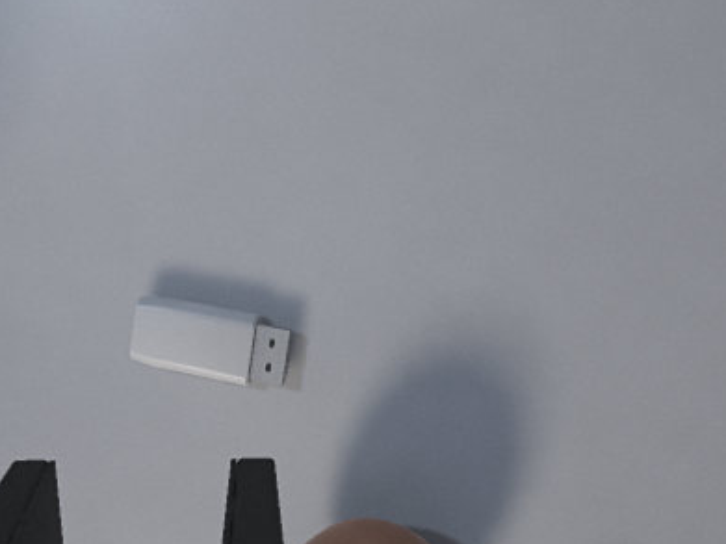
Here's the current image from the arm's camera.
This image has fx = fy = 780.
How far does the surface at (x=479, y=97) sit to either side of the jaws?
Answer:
Right by 6.8cm
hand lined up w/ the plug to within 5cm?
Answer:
Yes
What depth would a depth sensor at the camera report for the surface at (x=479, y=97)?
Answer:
19.2cm
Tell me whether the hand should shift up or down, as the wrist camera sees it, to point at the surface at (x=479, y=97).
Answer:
Up
